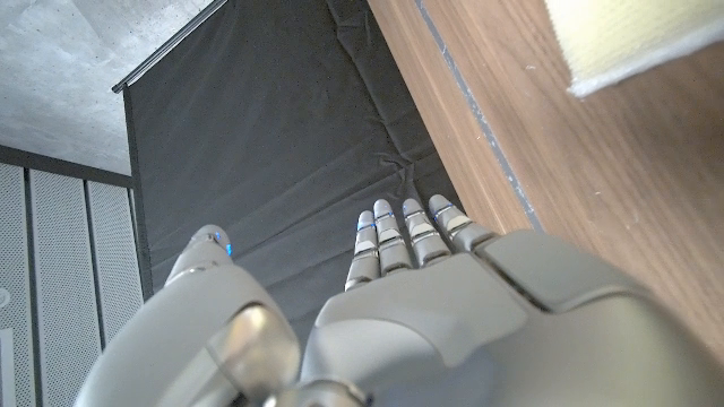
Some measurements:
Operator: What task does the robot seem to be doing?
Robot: The task isn't clear, as the hand is open and isn't visibly holding anything.
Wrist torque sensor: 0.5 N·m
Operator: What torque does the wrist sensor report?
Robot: The wrist sensor reports a torque of 0.5 N·m.
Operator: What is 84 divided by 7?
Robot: It is 12.
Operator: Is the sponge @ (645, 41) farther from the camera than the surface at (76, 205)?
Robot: Nope
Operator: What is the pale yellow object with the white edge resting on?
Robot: It is resting on a brown wood-grain surface.
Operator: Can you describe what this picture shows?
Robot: A grey robotic hand with its fingers extended is beside a brown wood-grain surface holding a pale yellow object, with black cloth and a grey floor beyond.
